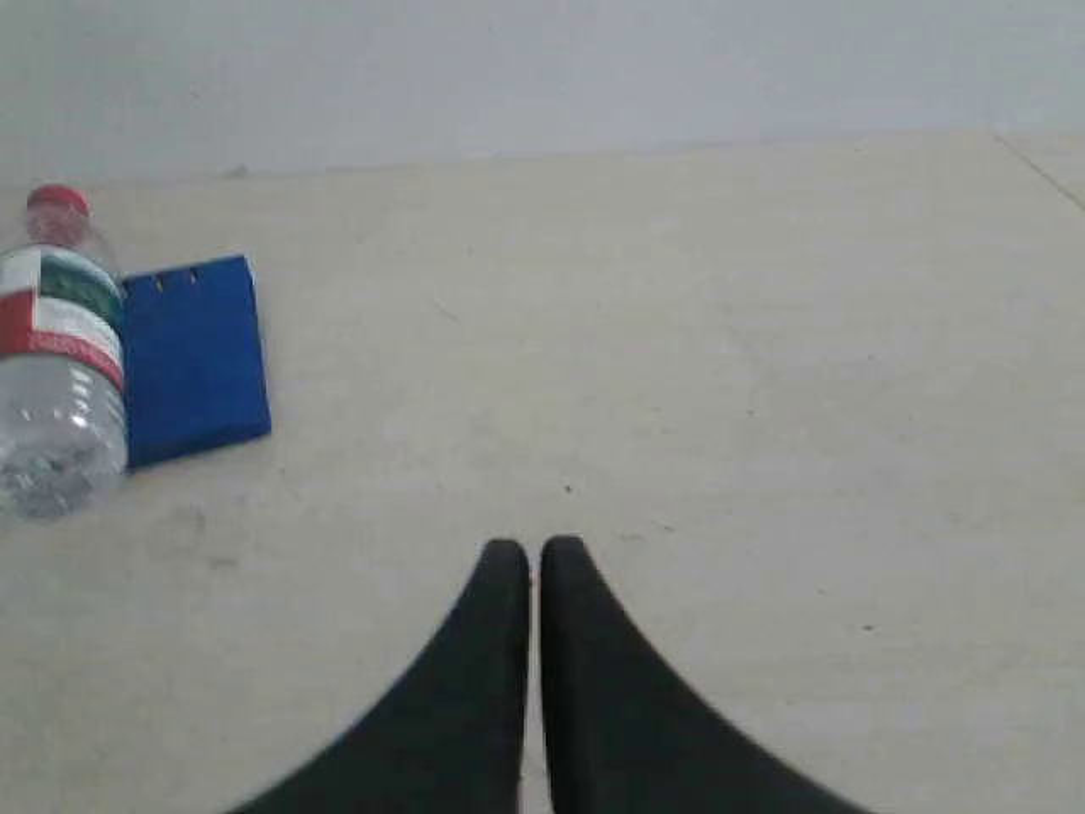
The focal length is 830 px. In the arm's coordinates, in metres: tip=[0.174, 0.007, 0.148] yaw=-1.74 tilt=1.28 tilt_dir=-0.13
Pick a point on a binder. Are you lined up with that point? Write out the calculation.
Binder: at (195, 356)
Going straight down, the gripper lands: below the picture
Error right in the picture ≈ -0.194 m
Error up in the picture ≈ 0.283 m
Picture right, in the arm's axes = (cos(yaw), sin(yaw)) = (cos(-1.74), sin(-1.74)) = (-0.168, -0.986)
Picture up, in the arm's axes = (-sin(yaw), cos(yaw)) = (0.986, -0.168)
Move = error right × picture right + error up × picture up = -0.194 × (-0.168, -0.986) + 0.283 × (0.986, -0.168) = (0.312, 0.144) m
New position = tip + move = (0.174, 0.007) + (0.312, 0.144) = (0.486, 0.151) m
Distance to move = √(0.312² + 0.144²) = 0.344 m
Lined up (within 0.02 m)? 0.344 ≥ 0.02, so no
